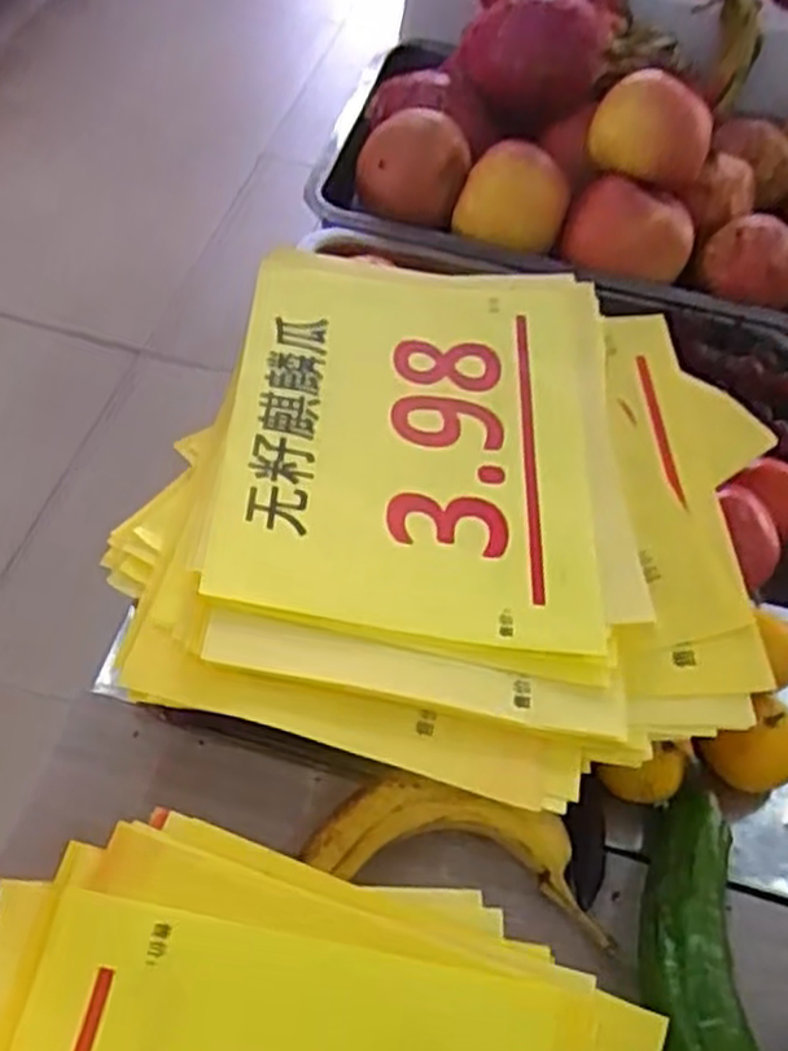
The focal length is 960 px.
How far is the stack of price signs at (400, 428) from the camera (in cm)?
56.0
